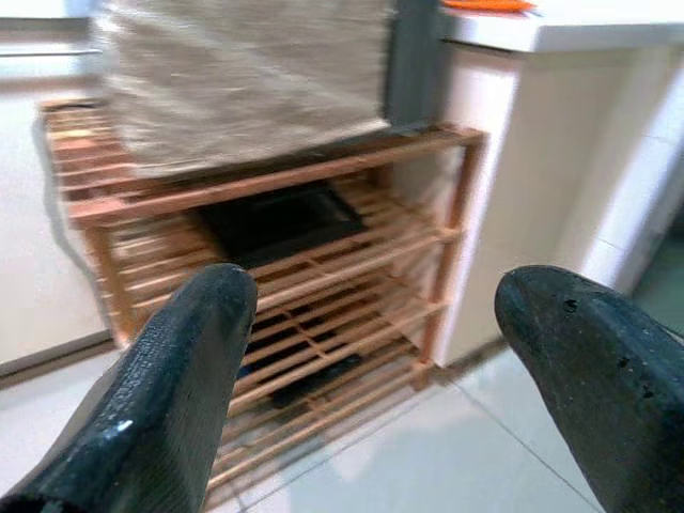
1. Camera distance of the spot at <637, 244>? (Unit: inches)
42.5 in
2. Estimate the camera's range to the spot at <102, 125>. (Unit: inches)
30.5 in
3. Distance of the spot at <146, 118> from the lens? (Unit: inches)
17.3 in
